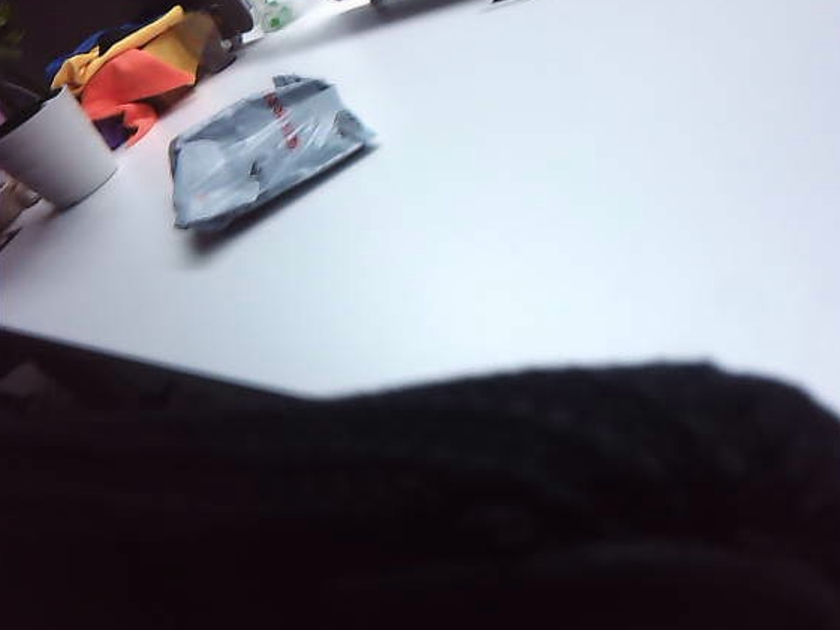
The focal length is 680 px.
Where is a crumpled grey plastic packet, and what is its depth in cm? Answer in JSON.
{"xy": [267, 148], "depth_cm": 75.9}
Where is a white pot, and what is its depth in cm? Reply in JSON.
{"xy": [56, 148], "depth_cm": 108.1}
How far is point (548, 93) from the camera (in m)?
0.615
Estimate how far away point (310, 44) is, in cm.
114.3
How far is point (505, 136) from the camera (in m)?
0.594
